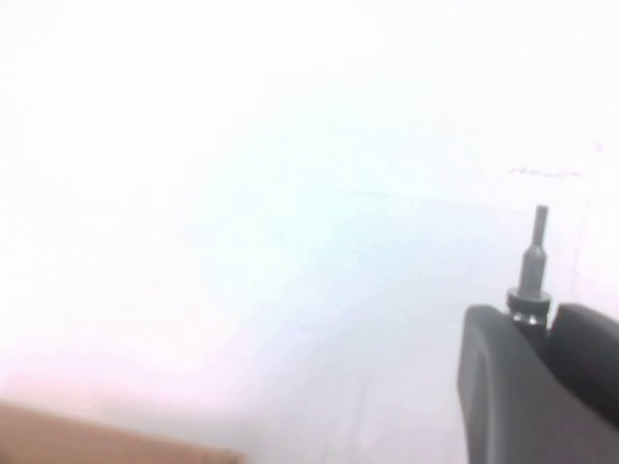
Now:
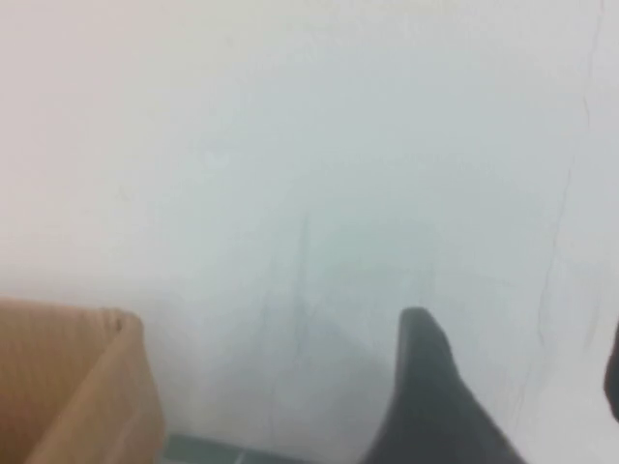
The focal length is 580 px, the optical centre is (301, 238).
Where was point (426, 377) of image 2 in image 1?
on the gripper
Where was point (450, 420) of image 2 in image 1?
on the gripper
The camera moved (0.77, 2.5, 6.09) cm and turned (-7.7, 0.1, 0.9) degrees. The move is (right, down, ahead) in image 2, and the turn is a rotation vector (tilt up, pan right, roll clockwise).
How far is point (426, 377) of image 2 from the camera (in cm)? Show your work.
Match in image 1: it moves with the camera, so can't triangulate
Depth by eye ≈ 8.7 cm
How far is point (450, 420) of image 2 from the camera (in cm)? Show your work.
Match in image 1: it moves with the camera, so can't triangulate
Depth by eye ≈ 7.5 cm
